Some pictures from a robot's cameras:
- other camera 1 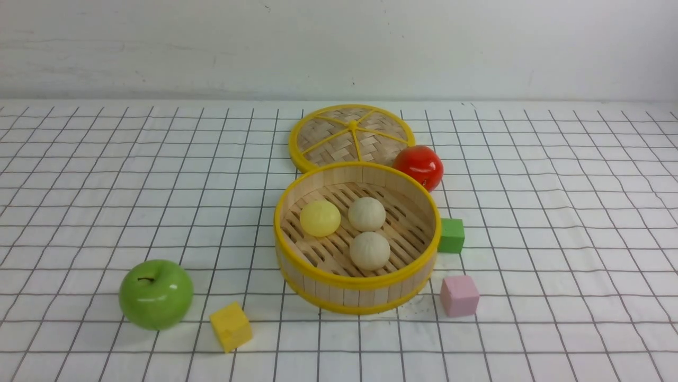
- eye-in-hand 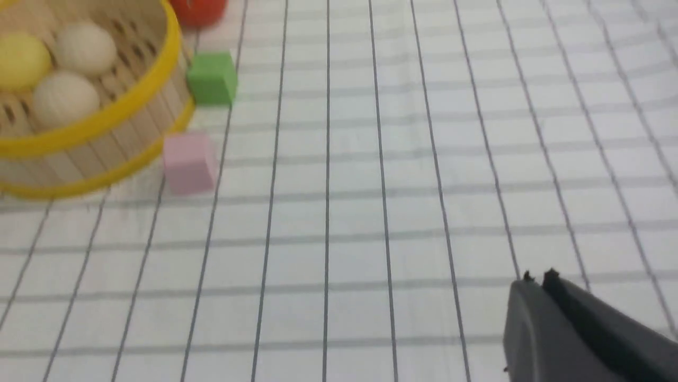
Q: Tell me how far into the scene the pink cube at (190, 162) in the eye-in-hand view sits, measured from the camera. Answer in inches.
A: 15.3 inches
